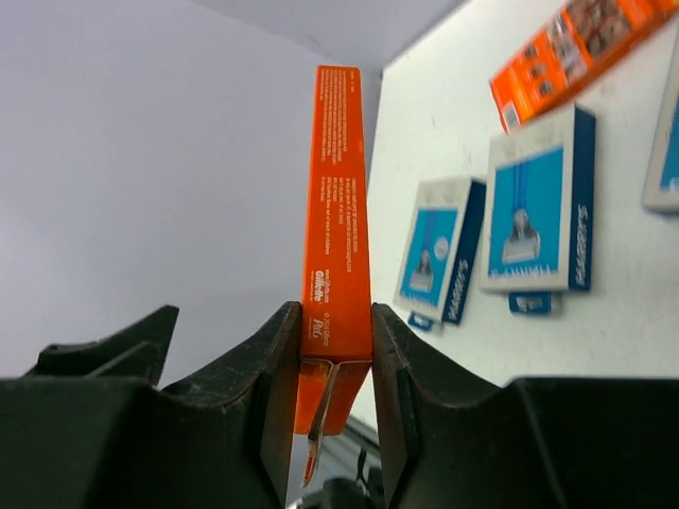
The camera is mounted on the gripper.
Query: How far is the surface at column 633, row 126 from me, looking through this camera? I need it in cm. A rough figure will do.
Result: 39 cm
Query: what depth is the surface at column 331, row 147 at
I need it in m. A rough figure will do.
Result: 0.19 m
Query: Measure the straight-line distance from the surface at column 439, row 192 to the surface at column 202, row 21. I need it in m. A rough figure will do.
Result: 0.55 m
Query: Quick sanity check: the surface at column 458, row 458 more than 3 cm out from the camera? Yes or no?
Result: yes
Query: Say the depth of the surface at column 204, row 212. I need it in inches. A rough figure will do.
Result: 29 in
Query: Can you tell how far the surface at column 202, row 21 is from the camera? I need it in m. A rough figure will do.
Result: 0.76 m
